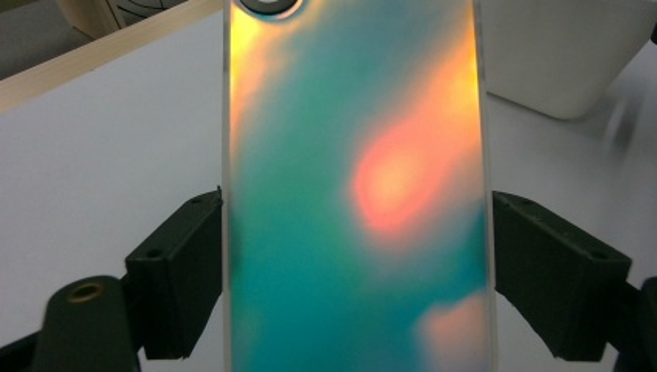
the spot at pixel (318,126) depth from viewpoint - 9 cm
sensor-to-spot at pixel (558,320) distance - 6 cm
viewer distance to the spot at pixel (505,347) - 17 cm
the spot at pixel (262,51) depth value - 8 cm
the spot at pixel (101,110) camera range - 28 cm
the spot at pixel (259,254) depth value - 9 cm
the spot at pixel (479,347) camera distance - 8 cm
